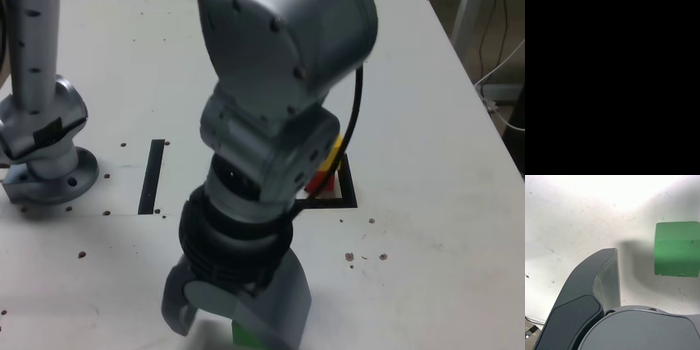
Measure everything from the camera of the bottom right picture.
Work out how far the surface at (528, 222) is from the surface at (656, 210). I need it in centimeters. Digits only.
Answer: 17.1
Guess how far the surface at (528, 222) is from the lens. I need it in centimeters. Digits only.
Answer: 20.0
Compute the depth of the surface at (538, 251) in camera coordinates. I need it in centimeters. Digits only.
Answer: 23.0
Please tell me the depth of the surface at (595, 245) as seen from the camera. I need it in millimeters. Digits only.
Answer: 190
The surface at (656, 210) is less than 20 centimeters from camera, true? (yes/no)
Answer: Yes.
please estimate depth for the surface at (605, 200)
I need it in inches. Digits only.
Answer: 6.0
